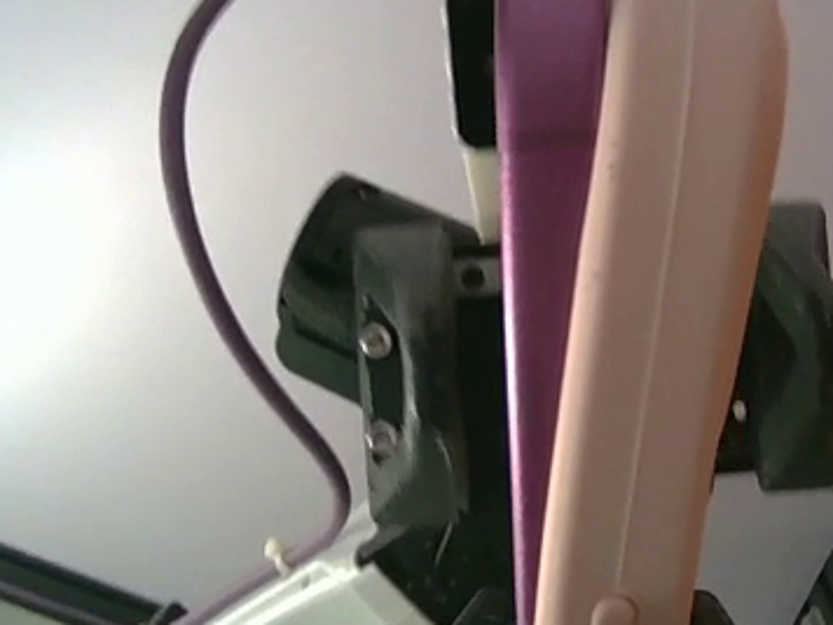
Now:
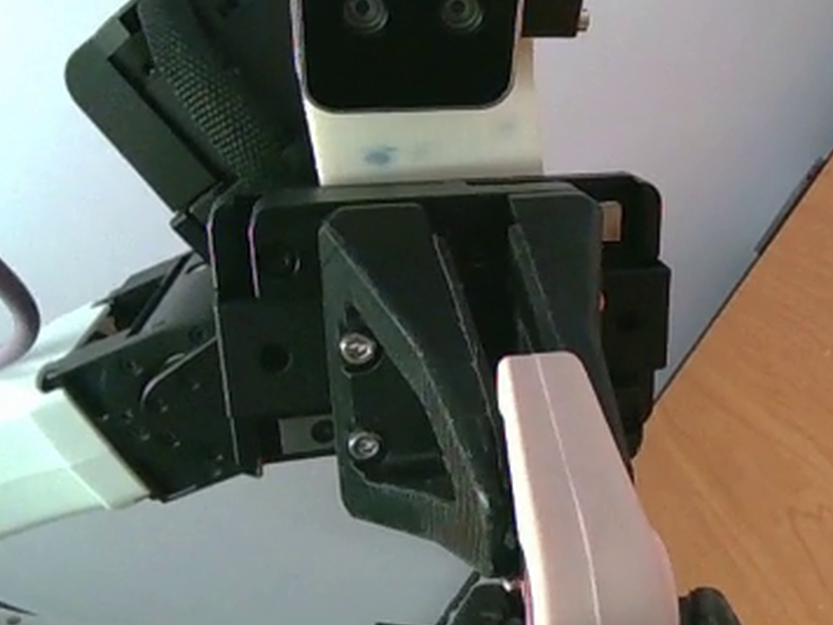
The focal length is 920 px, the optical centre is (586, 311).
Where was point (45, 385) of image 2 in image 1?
moved
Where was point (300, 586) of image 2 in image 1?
out of view
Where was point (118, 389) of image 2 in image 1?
moved
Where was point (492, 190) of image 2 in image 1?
moved
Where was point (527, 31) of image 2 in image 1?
moved
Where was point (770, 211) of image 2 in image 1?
out of view
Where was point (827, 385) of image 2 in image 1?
out of view
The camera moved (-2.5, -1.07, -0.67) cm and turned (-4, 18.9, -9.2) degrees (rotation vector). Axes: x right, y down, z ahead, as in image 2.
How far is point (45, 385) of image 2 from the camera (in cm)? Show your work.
Same point in image 1: it moved, so can't triangulate
Depth by eye ≈ 28.4 cm
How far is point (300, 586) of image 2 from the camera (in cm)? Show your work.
Same point in image 1: out of view, so can't triangulate
Depth by eye ≈ 73.2 cm
